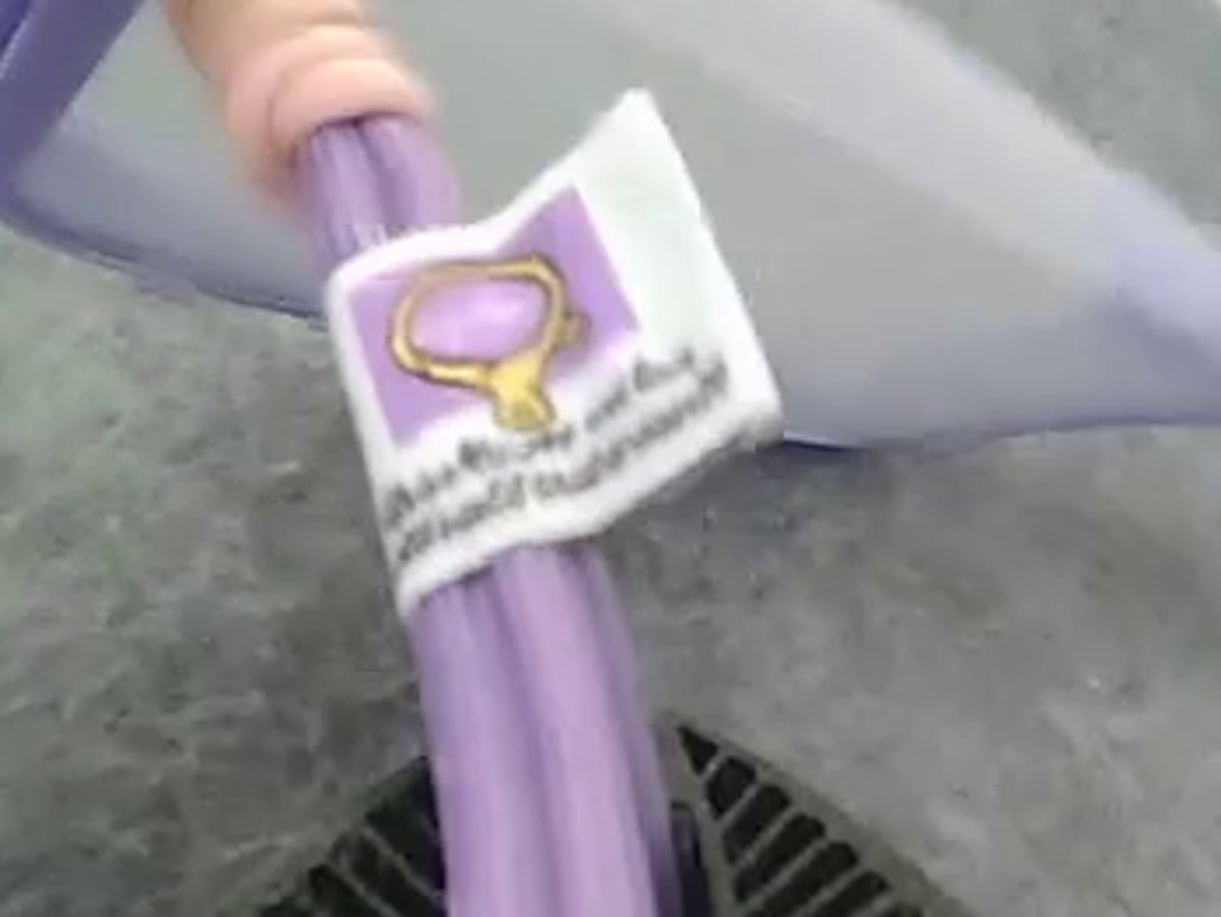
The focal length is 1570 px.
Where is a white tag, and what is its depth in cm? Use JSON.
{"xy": [547, 358], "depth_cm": 10.7}
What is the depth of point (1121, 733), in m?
0.35
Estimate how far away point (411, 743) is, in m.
0.29
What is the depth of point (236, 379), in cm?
31.5
